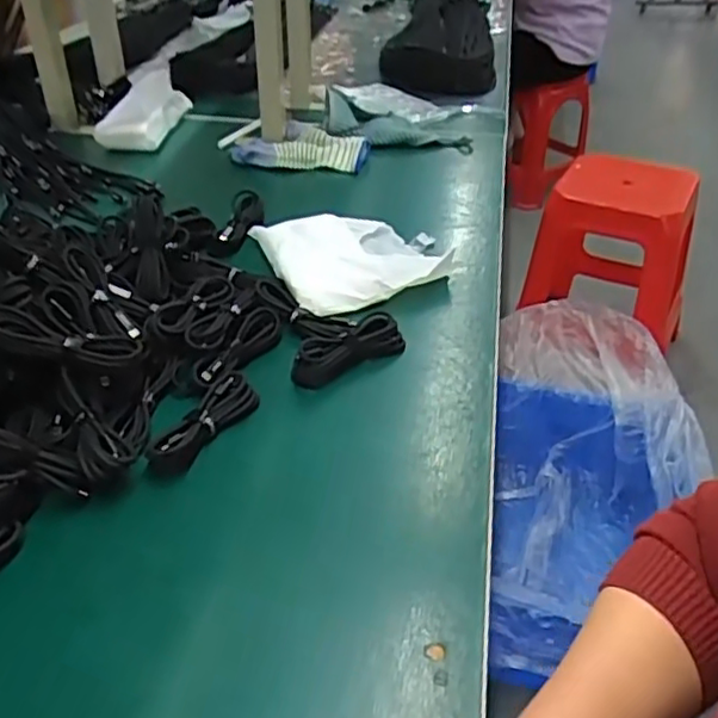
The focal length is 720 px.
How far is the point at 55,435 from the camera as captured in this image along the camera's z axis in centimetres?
53.6

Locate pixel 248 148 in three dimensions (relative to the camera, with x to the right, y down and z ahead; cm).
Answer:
(-15.4, -29.3, 100.5)

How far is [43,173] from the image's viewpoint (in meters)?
0.919

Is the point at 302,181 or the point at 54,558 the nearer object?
the point at 54,558

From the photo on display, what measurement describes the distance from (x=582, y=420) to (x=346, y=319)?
96.6cm

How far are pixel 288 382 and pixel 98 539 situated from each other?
20.9 centimetres

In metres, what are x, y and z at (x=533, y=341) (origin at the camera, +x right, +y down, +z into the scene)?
(0.388, -0.038, 1.602)

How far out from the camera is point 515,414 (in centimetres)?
153.1

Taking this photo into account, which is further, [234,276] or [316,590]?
[234,276]

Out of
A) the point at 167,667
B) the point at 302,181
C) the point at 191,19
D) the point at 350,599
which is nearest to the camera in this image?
the point at 167,667

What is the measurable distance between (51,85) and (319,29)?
2.170 feet

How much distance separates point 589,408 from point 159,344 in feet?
3.623

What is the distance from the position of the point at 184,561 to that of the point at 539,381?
1.170 metres

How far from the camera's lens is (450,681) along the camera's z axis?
406mm

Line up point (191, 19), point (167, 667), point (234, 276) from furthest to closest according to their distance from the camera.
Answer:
point (191, 19) > point (234, 276) > point (167, 667)

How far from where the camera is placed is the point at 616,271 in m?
2.228

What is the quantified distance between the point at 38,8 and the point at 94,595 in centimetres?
87.1

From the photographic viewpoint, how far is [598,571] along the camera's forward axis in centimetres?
139.3

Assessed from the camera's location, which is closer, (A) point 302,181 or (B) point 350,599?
(B) point 350,599

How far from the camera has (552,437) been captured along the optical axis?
1544 millimetres

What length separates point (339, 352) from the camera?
2.045 ft

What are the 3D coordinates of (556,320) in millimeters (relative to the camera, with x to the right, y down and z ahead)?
(455, -89, 1662)

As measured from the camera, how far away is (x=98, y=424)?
53.5 cm
